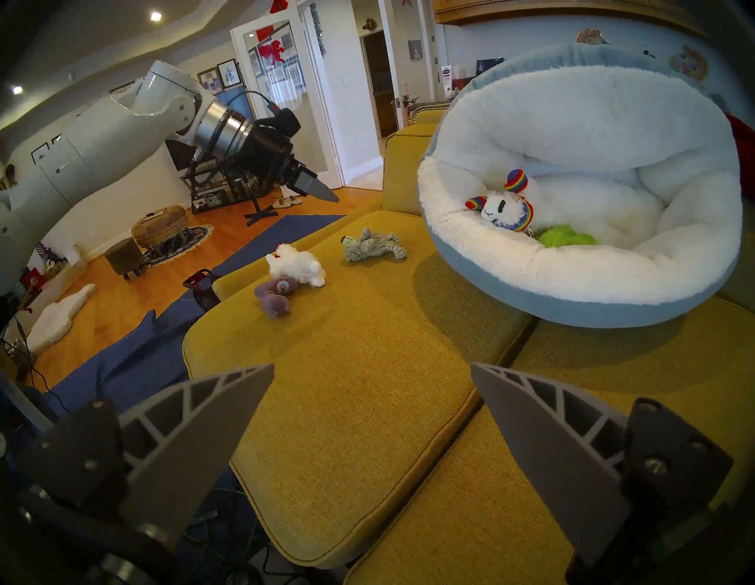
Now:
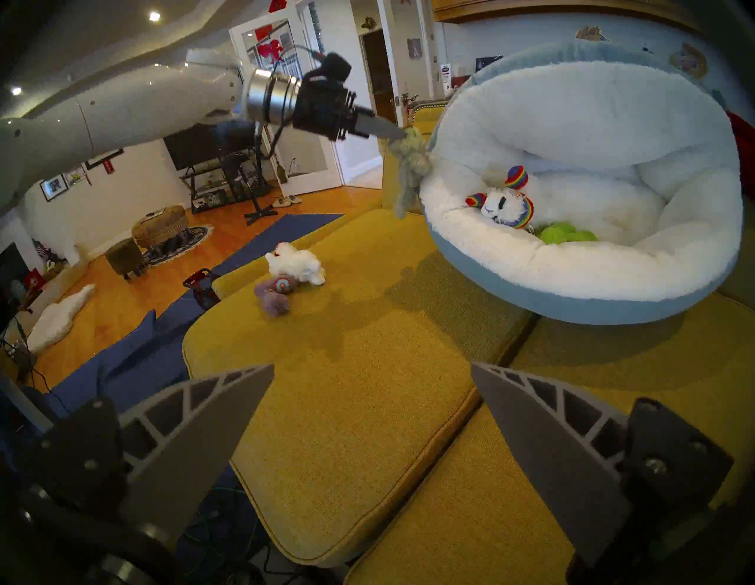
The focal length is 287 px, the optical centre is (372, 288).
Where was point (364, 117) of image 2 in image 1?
moved
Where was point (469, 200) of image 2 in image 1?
[468, 203]
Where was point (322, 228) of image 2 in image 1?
[323, 230]
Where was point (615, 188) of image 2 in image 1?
[615, 191]
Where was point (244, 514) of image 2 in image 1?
[244, 515]
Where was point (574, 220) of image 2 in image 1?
[573, 223]
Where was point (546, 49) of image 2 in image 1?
[546, 53]
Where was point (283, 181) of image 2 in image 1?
hidden
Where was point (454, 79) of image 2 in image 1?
[455, 81]
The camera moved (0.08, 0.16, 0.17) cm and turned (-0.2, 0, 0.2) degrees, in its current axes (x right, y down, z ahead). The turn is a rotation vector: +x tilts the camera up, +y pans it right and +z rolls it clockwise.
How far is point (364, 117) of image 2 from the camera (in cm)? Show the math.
In image 1: it moved, so can't triangulate
Estimated depth ≈ 38.4 cm
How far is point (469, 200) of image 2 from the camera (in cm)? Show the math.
In image 1: (468, 203)
Lens distortion: small
With the camera's turn undone = (468, 203) rotated by (0.2, 0, -0.2) degrees = (468, 202)
Shift in y = 202 − 200 = 2 px, too small to triangulate
Estimated depth ≈ 42.5 cm
